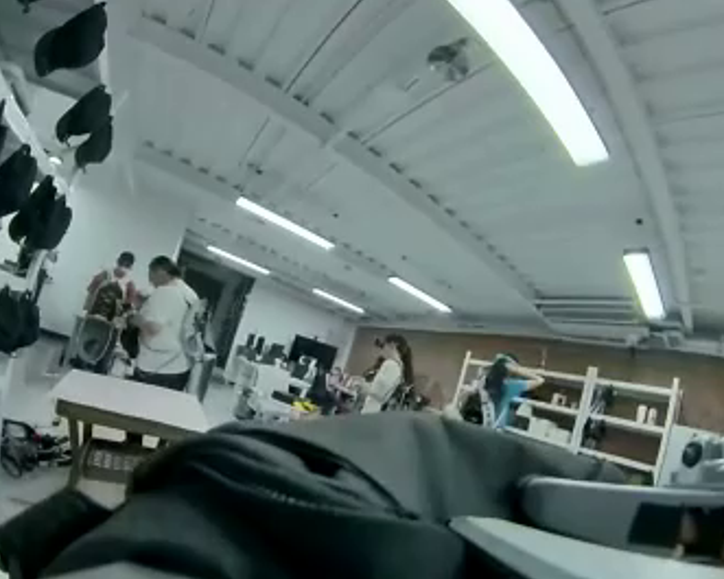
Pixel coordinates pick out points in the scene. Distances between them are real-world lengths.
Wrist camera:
How far is it from pixel (267, 175) over to pixel (554, 204)? Reply in plain English. I get 2.97 m.
How far is it from pixel (436, 154) over to pixel (259, 302)? Reply in plain English. I get 3.81 m.
How far is it from pixel (493, 140) over to pixel (466, 171)? Reply in plain English. I get 0.44 m.
which is deeper pixel (436, 154) or pixel (267, 175)
Reply in plain English. Pixel (267, 175).
Camera distance of pixel (554, 204)? Reply in plain English. Roughly 2.56 m from the viewpoint.
Does the camera see pixel (101, 298) at a greater distance than pixel (259, 302)? Return a boolean. false
